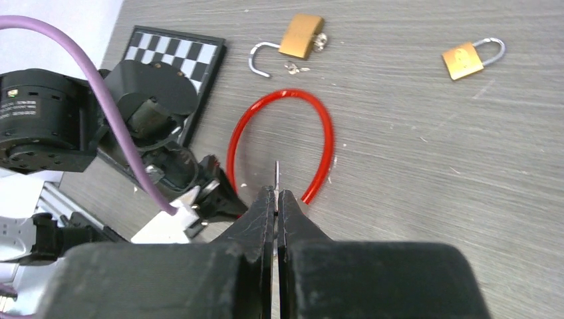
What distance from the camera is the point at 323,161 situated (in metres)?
0.386

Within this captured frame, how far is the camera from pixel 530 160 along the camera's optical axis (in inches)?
11.20

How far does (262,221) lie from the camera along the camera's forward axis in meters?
0.096

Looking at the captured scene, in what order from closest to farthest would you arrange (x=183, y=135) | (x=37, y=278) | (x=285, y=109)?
(x=285, y=109) → (x=183, y=135) → (x=37, y=278)

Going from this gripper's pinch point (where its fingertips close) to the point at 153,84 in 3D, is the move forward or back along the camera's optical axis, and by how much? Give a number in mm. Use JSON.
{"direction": "forward", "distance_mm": 90}

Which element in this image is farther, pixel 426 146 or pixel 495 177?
pixel 426 146

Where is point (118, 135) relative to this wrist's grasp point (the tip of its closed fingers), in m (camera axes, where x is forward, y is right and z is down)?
(0.079, -0.129, -0.037)

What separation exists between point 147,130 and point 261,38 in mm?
309

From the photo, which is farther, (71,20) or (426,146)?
(71,20)

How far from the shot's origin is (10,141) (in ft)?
0.694

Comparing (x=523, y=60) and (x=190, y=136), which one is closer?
(x=523, y=60)

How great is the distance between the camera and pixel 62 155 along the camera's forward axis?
0.772ft

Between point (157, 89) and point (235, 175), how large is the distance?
0.794 ft

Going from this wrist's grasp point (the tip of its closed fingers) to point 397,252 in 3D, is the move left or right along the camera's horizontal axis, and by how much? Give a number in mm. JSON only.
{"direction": "right", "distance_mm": 17}

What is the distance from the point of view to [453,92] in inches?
12.98

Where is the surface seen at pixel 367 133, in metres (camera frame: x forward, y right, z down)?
(0.372, 0.108, -0.035)

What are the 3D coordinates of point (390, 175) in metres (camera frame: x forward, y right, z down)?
(0.348, 0.130, 0.019)

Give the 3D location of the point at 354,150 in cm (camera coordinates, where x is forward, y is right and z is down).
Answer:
(37.6, 9.3, -1.3)

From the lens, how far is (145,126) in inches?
10.15

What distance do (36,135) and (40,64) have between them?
68.3 centimetres

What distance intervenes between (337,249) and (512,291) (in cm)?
34.0

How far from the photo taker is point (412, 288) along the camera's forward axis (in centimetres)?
3.1

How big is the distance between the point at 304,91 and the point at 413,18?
6.70 inches

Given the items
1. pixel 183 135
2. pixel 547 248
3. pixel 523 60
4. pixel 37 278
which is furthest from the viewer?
pixel 37 278

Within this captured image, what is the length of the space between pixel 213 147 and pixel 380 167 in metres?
0.285

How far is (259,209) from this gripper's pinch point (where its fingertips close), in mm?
41

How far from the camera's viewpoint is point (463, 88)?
12.81 inches
